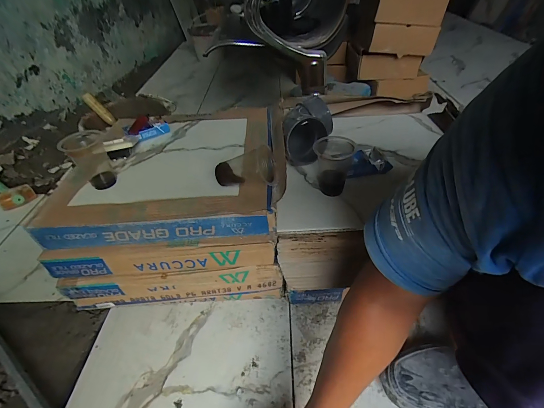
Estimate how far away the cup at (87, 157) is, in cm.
53.2
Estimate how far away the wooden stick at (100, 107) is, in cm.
100.3
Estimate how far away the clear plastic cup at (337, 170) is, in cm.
51.9
